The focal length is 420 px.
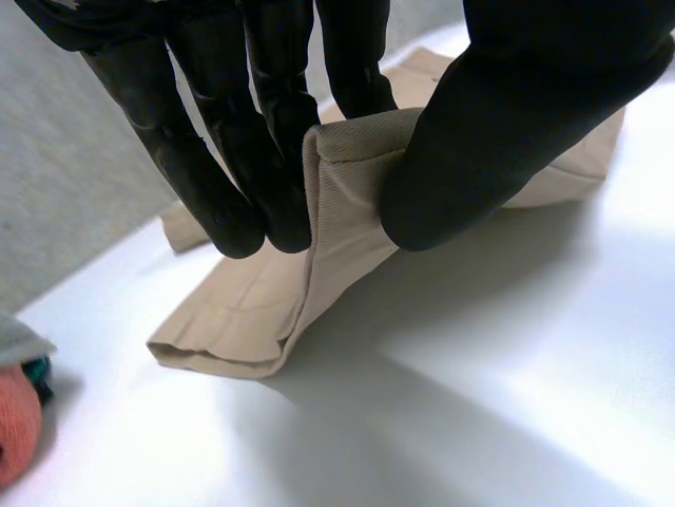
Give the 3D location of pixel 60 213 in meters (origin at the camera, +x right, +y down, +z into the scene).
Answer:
(-0.392, -0.061, 0.579)

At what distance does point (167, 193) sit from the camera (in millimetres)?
660

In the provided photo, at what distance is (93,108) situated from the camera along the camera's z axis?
57.4 cm

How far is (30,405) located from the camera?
0.861ft

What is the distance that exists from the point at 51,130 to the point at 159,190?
0.521 ft

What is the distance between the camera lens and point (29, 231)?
56.1cm

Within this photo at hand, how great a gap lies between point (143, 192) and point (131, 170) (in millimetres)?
37

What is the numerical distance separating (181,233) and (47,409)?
22.1 cm

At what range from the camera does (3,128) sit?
522 mm

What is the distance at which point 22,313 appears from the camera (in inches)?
22.04

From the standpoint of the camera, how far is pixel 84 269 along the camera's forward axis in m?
0.596

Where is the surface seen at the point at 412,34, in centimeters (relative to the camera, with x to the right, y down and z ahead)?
(16.1, -48.3, 89.3)

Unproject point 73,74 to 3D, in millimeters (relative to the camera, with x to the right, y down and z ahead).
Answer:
(-357, -246, 552)

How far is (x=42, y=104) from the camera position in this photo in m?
0.539

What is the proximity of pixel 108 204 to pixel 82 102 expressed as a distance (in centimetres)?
14.2

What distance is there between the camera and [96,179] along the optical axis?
23.48 inches

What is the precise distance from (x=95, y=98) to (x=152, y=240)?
0.701ft

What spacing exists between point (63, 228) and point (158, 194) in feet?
0.457
